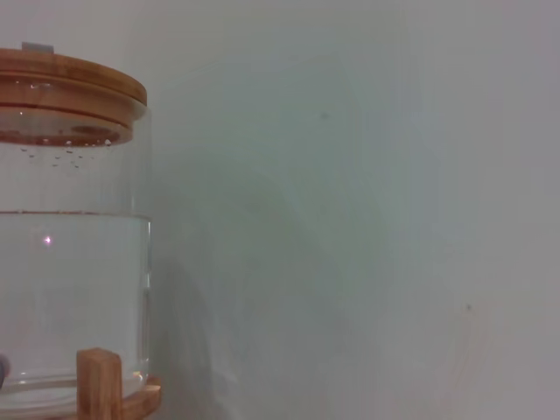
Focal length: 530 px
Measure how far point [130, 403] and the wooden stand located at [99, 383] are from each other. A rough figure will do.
4 cm.
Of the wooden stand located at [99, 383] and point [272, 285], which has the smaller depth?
The wooden stand located at [99, 383].
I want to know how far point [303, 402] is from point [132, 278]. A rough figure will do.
18 cm.
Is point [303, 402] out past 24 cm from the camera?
Yes.
